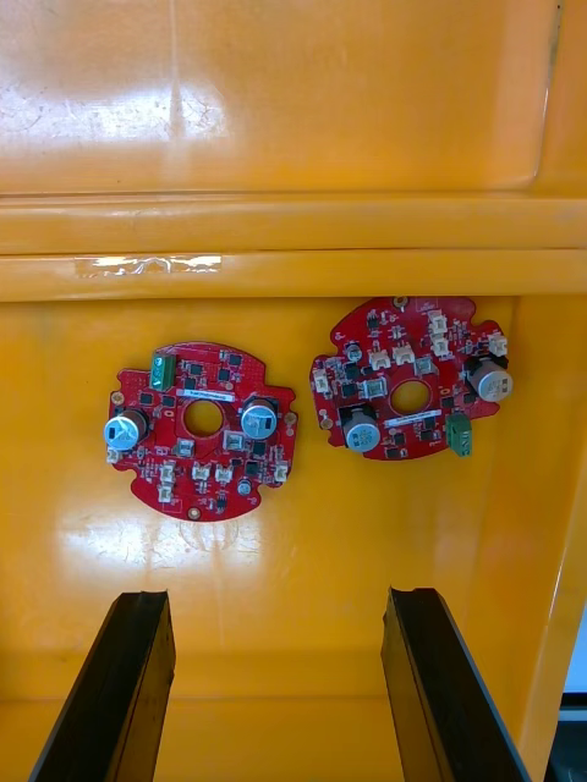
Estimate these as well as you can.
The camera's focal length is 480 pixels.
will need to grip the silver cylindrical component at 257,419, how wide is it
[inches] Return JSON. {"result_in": 0.6}
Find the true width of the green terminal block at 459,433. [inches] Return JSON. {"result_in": 0.4}
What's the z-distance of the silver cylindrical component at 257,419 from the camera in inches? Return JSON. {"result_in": 8.6}
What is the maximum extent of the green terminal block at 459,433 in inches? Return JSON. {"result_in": 0.8}
